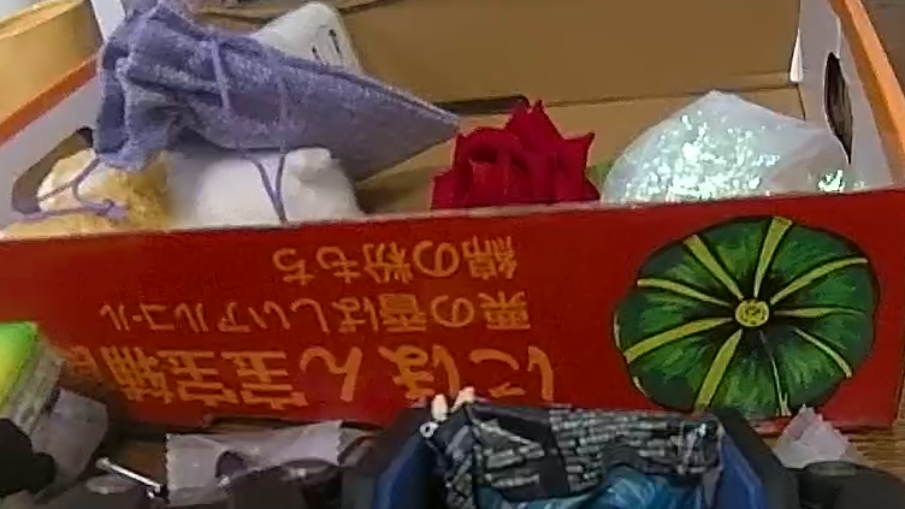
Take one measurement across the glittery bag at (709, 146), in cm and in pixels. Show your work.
Physical size ~ 6.1 cm
Edge pixels: (621, 152), (836, 138)
Size in the image = sqrt((836 - 621)**2 + (152 - 138)**2) = 215 px
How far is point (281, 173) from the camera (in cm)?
28.6
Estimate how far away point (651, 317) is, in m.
0.197
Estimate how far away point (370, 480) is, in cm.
10.2
